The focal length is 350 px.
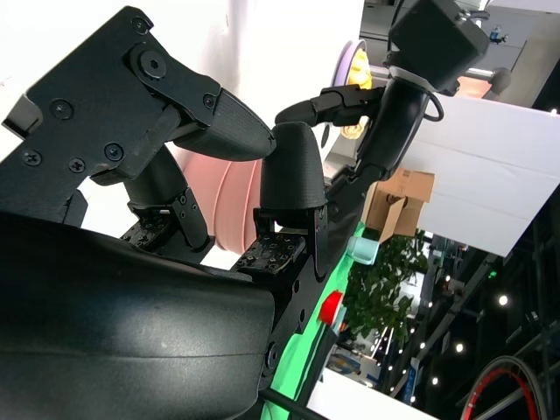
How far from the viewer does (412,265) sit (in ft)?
11.187

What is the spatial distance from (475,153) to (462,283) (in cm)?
305.0

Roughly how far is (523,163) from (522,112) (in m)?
0.225

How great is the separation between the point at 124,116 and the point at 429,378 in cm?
519.6

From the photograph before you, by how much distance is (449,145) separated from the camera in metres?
1.602

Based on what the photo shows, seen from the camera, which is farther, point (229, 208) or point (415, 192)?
point (415, 192)

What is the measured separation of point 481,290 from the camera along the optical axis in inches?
157.47

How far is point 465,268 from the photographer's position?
13.207 feet

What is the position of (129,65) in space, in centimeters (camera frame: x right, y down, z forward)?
(-3.2, -3.1, 7.2)

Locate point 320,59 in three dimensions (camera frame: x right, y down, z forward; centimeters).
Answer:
(7.1, -28.2, 63.4)

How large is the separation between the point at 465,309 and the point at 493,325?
35.0cm

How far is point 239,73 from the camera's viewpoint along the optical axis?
38.0cm

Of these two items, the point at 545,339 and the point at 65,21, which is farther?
the point at 545,339

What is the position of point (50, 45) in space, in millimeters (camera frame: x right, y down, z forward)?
(-126, -91, 185)

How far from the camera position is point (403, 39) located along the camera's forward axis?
0.688ft

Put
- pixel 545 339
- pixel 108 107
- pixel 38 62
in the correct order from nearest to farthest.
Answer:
pixel 108 107 → pixel 38 62 → pixel 545 339

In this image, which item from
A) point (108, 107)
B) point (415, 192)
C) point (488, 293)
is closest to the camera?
point (108, 107)

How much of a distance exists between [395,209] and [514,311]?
2908 mm

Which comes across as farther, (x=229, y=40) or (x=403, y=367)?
(x=403, y=367)

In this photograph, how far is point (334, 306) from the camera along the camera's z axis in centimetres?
104.1

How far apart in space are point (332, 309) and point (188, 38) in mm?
903

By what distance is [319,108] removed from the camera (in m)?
0.314

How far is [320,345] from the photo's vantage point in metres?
1.240
